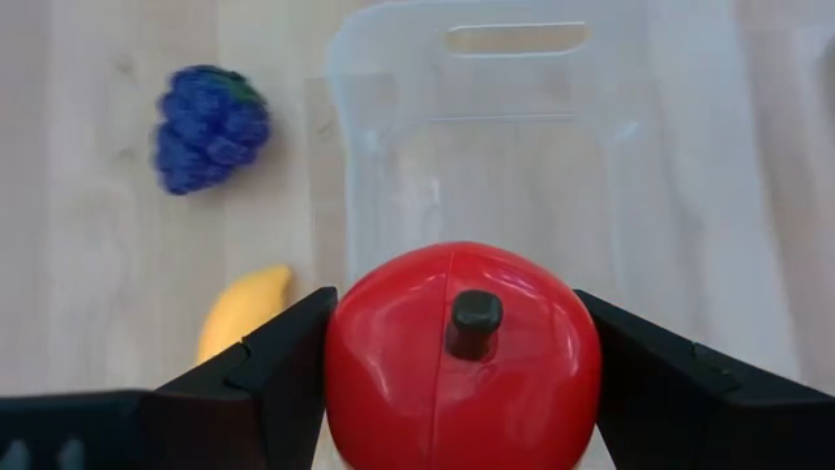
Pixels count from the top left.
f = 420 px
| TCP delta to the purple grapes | Left: 10.2 centimeters, up: 3.9 centimeters, forward: 9.1 centimeters. |
